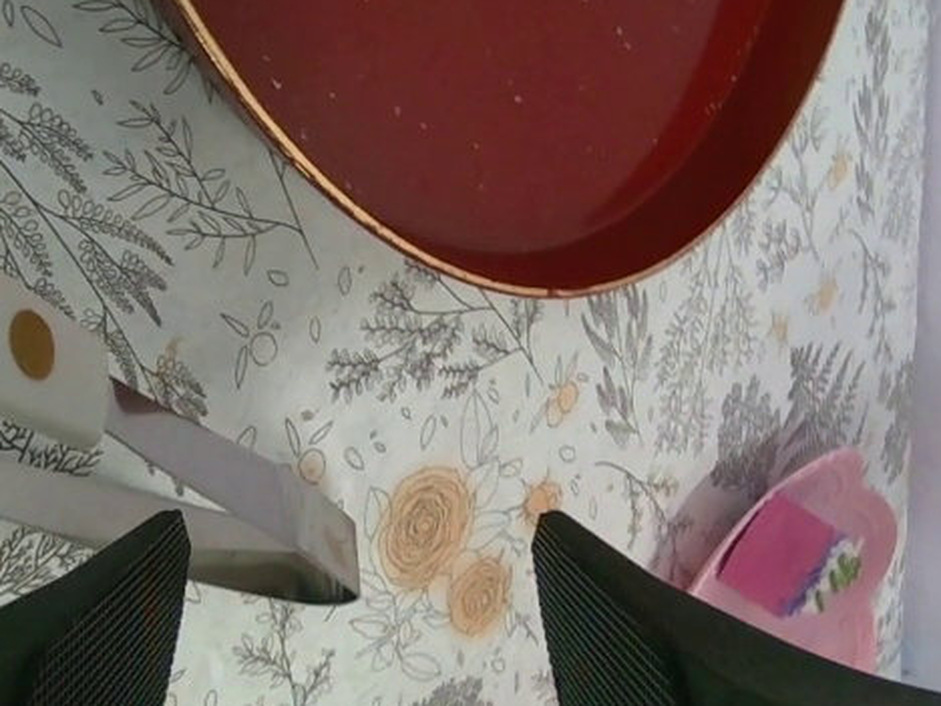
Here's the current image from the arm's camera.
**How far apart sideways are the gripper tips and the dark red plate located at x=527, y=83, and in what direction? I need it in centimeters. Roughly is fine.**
right: 5

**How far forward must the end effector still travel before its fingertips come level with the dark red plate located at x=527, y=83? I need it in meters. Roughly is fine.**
0.15

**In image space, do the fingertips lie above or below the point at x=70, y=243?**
below

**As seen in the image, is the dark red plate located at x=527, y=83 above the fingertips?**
yes

